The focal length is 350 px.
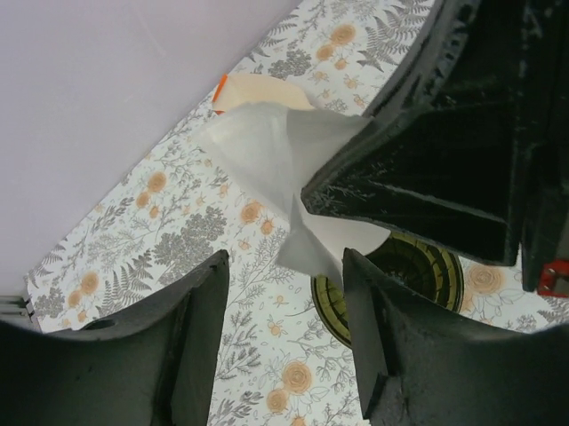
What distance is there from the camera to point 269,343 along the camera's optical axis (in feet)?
1.55

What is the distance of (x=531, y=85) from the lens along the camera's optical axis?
6.9cm

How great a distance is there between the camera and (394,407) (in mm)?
81

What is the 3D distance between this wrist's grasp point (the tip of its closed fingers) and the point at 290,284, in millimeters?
346

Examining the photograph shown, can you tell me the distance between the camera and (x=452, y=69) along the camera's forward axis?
78mm

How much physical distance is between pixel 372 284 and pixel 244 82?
0.41 metres

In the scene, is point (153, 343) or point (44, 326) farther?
point (44, 326)

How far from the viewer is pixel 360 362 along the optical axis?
4.60 inches

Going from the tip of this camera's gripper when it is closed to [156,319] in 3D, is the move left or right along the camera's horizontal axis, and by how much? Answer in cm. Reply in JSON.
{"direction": "left", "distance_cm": 2.8}

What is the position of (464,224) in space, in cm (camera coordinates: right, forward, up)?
(6.0, 11.8, -0.3)

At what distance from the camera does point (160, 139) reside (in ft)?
2.13

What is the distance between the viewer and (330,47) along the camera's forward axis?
57.1cm

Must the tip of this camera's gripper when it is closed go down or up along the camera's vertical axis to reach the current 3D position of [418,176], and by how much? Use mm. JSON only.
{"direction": "up", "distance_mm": 32}

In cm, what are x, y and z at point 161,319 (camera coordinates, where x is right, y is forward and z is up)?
(-2.9, 7.7, -2.4)

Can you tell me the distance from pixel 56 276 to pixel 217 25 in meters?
0.54

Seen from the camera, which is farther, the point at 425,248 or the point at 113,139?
the point at 113,139

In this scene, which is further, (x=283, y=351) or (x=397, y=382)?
(x=283, y=351)

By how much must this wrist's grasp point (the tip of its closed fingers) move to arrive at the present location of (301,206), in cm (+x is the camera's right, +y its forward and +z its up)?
(0.8, 1.4, 2.3)

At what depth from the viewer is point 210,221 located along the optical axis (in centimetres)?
56.1

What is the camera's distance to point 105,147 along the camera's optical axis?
23.35 inches

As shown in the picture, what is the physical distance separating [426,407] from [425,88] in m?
0.07

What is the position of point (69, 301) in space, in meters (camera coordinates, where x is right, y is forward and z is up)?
(-0.395, 0.620, -0.157)

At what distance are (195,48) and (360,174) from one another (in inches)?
21.59

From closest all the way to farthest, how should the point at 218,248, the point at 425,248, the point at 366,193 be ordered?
the point at 366,193 → the point at 425,248 → the point at 218,248

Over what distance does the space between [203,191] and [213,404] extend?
321mm

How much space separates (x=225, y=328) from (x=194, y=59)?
0.44 metres

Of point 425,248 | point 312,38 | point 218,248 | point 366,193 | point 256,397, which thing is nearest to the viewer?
point 366,193
